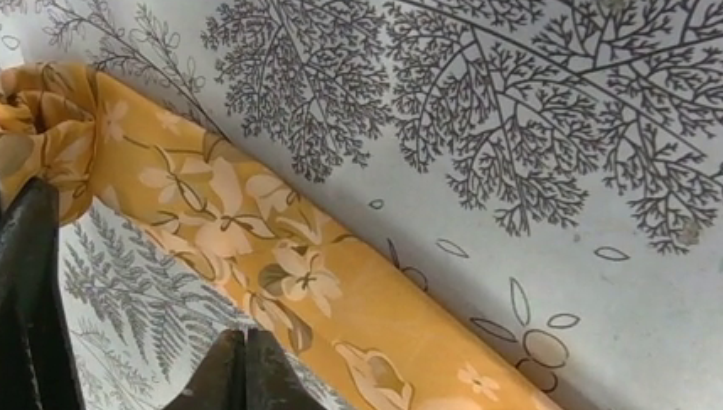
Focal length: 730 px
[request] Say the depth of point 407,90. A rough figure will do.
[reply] 147 mm.
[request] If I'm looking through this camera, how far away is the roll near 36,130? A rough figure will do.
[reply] 197 mm.
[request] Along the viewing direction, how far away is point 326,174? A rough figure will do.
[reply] 171 mm.
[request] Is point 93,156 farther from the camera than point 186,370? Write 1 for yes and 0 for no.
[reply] 0
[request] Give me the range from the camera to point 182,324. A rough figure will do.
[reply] 247 mm.
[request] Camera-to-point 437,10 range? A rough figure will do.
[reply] 135 mm.
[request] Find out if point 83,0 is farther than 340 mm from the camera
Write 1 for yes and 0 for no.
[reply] 0
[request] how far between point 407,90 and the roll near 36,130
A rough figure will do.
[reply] 112 mm.
